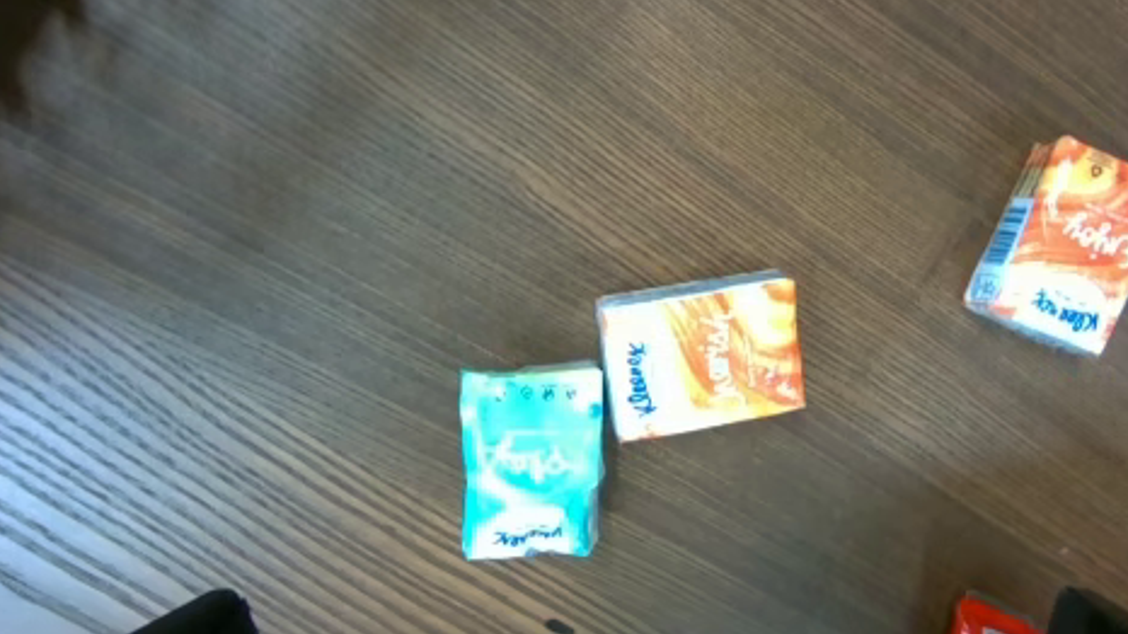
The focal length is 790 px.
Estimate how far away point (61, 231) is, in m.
0.276
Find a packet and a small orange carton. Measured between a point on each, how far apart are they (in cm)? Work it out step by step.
Packet: pixel (531, 410), depth ≈ 27.5 cm
Small orange carton: pixel (1090, 206), depth ≈ 29.8 cm
Gap in the image plane ≈ 22.3 cm
Depth gap = 29.8 − 27.5 = 2.3 cm
Distance = √(gap in the image plane² + depth gap²) = √(22.3² + 2.3²) = 22.4 cm
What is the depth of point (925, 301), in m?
0.327
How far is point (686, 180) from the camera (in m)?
0.305
